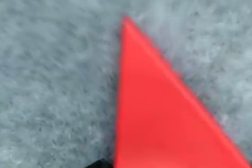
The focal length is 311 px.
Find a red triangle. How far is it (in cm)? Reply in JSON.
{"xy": [163, 141], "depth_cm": 11.7}
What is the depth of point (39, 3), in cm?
10.5
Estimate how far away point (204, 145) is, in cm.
11.7
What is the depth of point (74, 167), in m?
0.138
